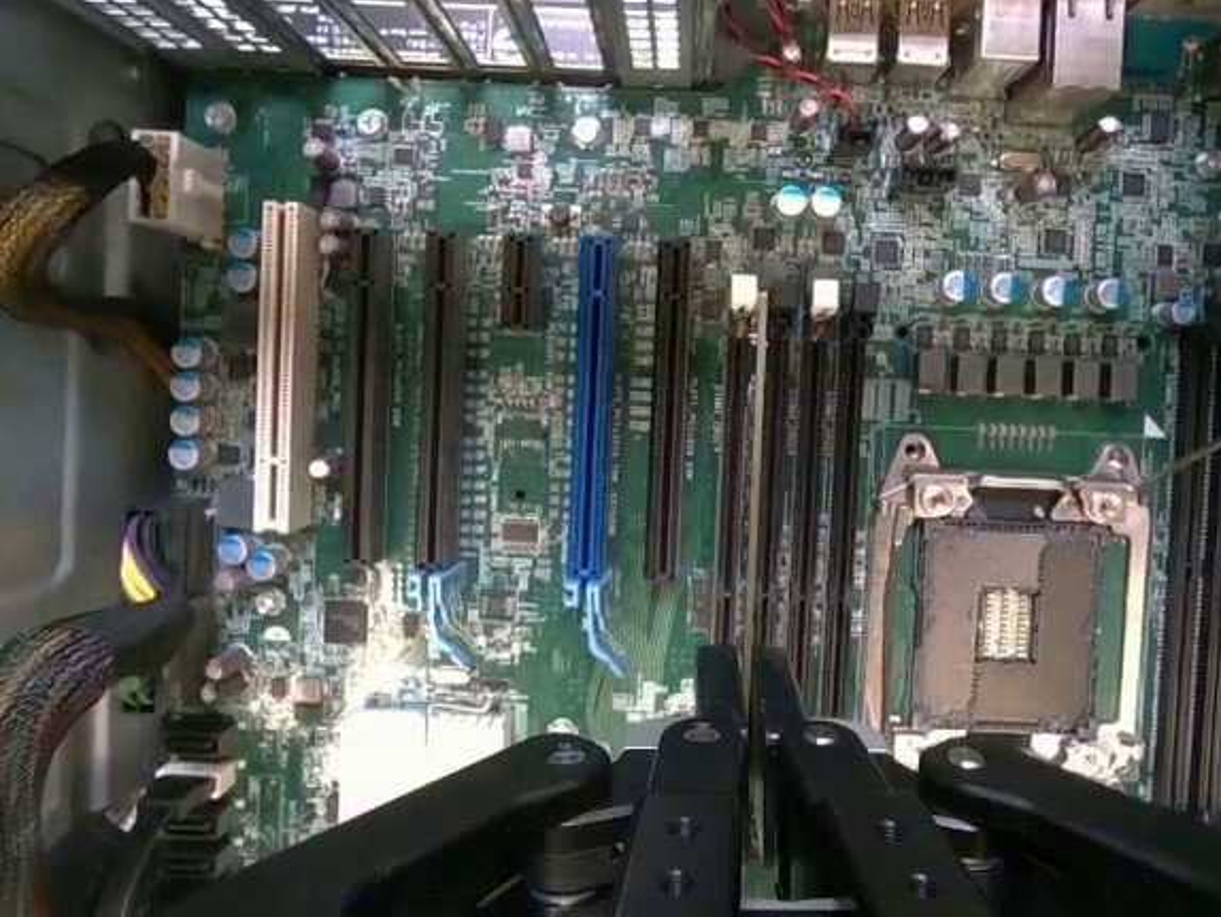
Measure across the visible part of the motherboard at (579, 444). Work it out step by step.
True span ~ 27.8 cm
Opposite edges: (178, 470), (1187, 407)
Span in the image = sqrt((1187 - 178)**2 + (470 - 407)**2) = 1011 px
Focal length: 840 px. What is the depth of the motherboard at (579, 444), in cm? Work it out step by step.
Distance = focal length * true span / span in the image = 840 * 27.8 / 1011 = 23.1 cm
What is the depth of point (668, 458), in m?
0.23
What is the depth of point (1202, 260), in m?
0.23
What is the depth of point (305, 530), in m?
0.23
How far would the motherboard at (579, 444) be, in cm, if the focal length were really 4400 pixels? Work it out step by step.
Distance = focal length * true span / span in the image = 4400 * 27.8 / 1011 = 121.0 cm
